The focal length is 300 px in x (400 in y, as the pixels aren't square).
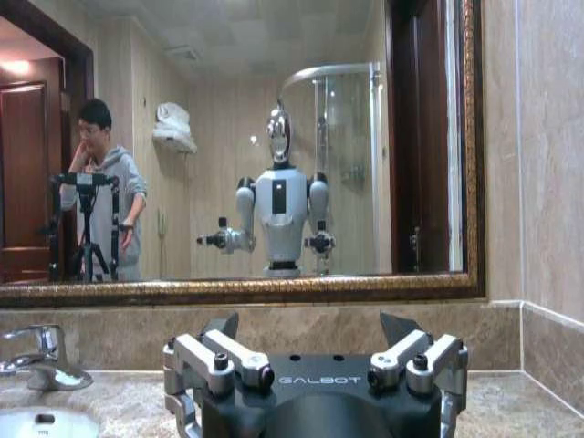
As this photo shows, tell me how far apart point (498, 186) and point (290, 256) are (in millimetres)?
1046

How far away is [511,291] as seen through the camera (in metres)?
0.71

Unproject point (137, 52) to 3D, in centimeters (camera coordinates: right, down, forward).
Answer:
(-122.8, -100.9, 229.7)

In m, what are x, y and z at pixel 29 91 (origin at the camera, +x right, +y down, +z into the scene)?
(-1.882, -0.711, 2.093)

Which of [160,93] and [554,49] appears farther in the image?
[160,93]

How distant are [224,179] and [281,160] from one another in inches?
66.77

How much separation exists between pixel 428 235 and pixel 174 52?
2.46 m

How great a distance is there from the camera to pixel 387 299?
0.72 meters

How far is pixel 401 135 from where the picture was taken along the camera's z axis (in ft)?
5.93

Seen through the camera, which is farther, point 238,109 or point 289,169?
point 238,109

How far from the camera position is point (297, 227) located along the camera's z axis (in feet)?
5.17

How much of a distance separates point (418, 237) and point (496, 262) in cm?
102.1

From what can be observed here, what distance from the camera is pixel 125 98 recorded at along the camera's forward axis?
7.238 feet

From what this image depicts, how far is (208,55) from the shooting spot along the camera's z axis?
109.48 inches

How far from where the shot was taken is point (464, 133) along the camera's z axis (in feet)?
2.32

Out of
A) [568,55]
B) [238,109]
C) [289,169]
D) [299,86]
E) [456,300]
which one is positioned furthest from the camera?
[238,109]

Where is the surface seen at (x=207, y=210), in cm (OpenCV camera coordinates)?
(-91.8, -11.8, 312.1)

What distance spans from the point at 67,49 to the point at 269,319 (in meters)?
2.35

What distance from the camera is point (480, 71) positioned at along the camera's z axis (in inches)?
28.14

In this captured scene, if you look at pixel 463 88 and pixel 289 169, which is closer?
pixel 463 88

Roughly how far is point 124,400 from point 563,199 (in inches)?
38.45

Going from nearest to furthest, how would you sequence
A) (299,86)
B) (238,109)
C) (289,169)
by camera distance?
1. (289,169)
2. (299,86)
3. (238,109)

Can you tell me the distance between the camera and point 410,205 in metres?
1.80
